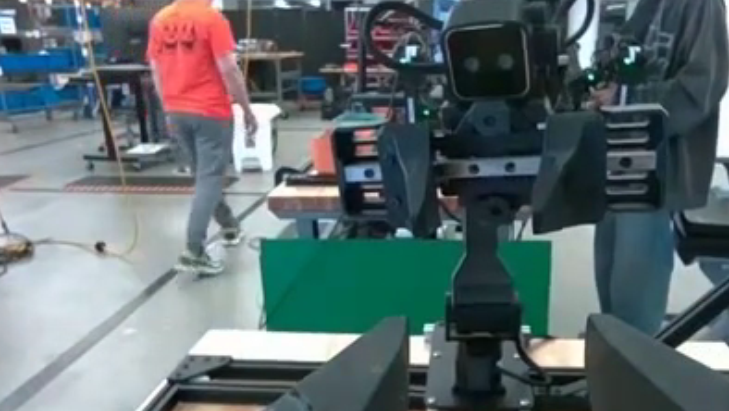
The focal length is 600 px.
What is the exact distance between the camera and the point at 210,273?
141.99 inches

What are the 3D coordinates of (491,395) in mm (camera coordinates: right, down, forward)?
(150, 223, 681)

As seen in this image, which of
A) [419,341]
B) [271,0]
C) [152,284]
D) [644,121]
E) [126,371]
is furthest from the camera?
[271,0]

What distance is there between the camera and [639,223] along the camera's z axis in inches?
70.39

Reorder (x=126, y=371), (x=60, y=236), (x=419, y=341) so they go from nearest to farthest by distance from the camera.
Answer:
(x=419, y=341) → (x=126, y=371) → (x=60, y=236)

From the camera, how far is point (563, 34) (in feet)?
1.042

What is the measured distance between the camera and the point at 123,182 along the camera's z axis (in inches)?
218.36

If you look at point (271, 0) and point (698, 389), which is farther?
point (271, 0)

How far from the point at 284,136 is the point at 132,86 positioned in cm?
141.9

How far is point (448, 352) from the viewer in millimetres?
783

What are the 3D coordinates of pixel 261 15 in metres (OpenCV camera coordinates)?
(-0.863, -1.643, 5.474)

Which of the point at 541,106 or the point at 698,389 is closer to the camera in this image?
the point at 698,389

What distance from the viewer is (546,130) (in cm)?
29.2

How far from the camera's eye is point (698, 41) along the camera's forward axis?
4.890 feet

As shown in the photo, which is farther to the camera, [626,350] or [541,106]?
[541,106]

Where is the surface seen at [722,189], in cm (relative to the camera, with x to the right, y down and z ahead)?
(126.7, -6.0, 197.1)

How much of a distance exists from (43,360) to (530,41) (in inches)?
114.73

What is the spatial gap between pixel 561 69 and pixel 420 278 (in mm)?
1401

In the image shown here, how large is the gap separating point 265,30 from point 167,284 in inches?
111.44

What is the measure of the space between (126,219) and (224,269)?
140.4cm

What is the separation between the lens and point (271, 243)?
5.979 feet

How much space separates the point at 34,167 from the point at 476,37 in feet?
20.738

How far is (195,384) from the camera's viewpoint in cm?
76.3
